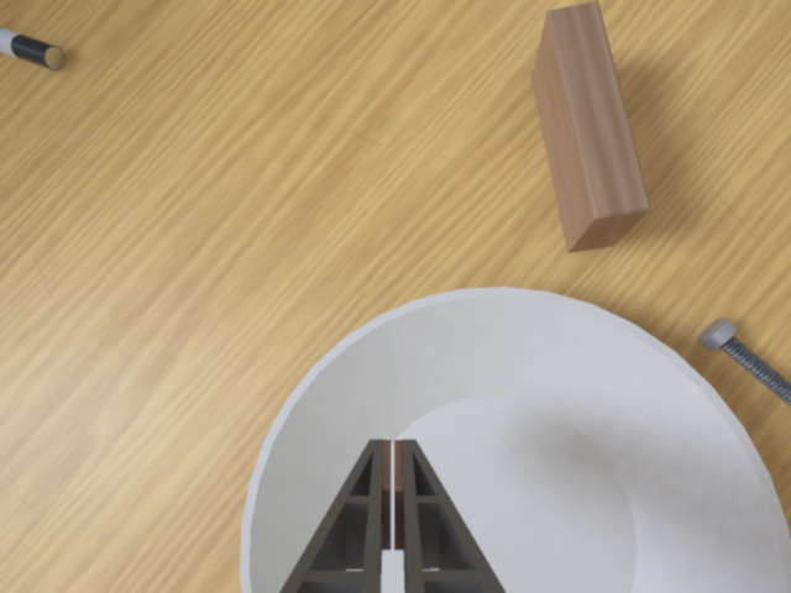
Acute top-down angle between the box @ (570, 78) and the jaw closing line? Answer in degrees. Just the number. 83
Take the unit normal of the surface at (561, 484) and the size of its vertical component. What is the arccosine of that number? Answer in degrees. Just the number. 0
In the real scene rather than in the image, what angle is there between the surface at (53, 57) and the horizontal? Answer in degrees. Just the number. 90
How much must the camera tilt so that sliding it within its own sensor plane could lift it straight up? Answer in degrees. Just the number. 77
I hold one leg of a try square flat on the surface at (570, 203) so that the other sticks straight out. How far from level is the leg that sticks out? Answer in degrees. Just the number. 0
